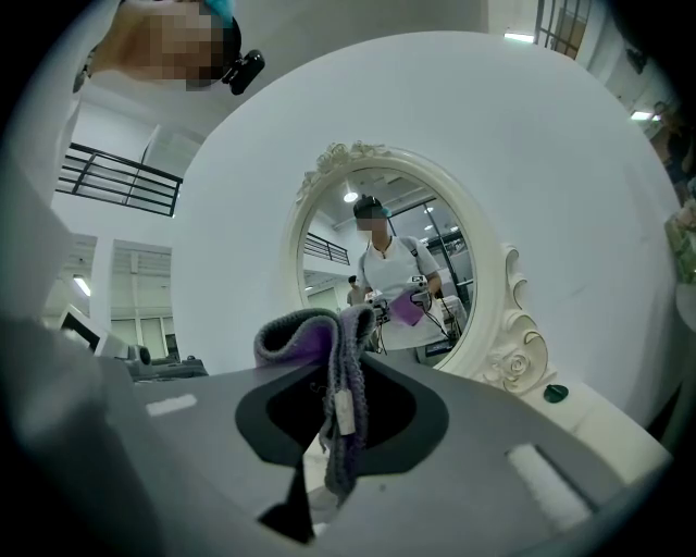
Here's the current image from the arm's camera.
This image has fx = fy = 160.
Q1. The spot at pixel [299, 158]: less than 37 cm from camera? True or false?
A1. False

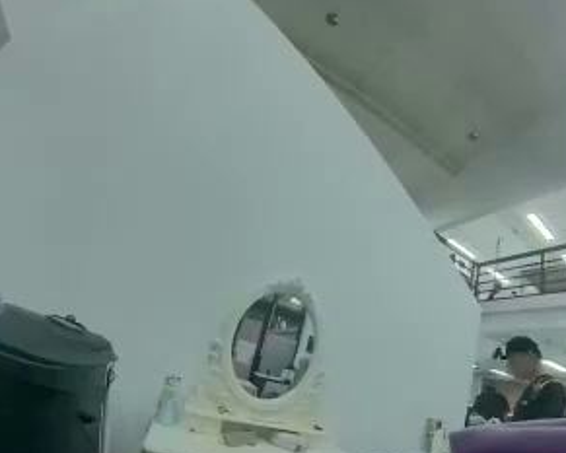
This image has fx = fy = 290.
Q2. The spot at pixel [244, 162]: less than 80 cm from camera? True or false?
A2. False

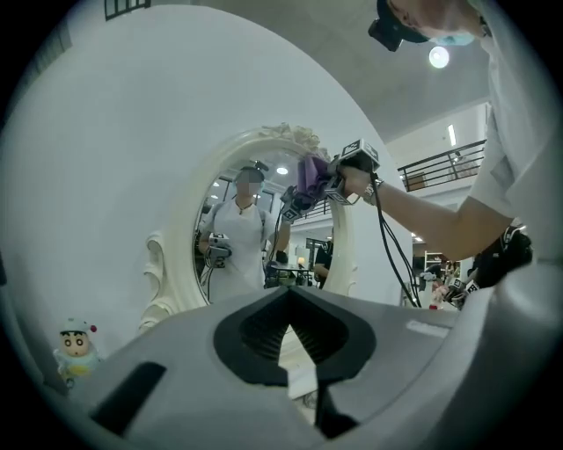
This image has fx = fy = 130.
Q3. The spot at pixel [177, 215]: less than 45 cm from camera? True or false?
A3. True

